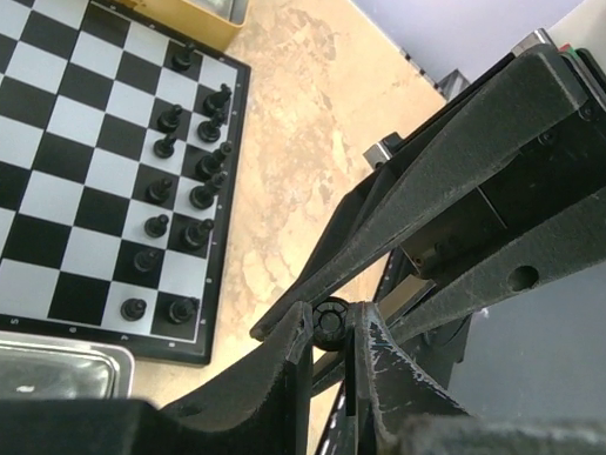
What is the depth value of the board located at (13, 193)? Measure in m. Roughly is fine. Maybe 0.35 m.
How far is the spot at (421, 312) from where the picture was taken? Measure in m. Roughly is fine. I'd say 0.16 m.
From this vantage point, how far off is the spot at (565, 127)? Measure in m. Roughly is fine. Approximately 0.14 m.
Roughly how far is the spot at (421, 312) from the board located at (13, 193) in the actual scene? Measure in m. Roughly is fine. The distance is about 0.30 m.
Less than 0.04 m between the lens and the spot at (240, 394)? No.
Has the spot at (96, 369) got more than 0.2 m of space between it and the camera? Yes.
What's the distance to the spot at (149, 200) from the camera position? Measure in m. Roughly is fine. I'd estimate 0.39 m.
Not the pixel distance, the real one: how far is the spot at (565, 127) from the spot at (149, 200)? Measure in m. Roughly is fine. approx 0.32 m
